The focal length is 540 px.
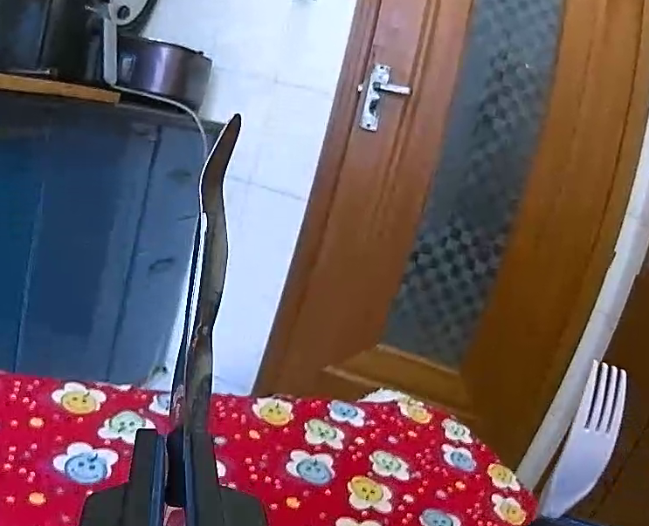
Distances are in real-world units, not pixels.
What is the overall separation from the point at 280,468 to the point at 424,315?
3.787 ft

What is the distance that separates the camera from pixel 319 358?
150.0 cm

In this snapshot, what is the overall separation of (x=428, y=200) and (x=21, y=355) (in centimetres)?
104.4

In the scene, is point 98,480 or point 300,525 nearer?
point 98,480

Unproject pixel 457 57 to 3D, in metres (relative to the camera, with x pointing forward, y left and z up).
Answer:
(1.323, -0.372, 0.532)

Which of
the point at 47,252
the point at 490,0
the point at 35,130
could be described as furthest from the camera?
the point at 490,0

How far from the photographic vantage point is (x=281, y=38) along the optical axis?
55.12 inches

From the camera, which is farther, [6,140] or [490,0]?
[490,0]

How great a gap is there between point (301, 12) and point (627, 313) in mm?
1164

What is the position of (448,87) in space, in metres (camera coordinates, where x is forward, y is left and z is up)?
(1.339, -0.341, 0.451)

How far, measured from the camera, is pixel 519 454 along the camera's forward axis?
1.499m

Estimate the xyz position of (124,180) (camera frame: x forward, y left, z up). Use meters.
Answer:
(0.991, 0.382, 0.166)

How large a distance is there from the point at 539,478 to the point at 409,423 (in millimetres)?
1205

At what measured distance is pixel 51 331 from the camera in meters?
0.882

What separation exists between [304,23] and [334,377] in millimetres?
982

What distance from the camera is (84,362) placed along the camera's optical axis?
104.9 centimetres

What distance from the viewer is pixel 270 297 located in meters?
1.533

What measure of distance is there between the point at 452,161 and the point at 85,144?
928 mm

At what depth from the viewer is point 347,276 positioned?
4.759ft

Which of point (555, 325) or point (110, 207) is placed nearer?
point (110, 207)

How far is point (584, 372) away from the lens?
4.555ft

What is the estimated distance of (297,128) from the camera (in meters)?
1.442

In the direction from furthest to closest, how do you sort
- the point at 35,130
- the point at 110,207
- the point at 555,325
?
the point at 555,325
the point at 110,207
the point at 35,130
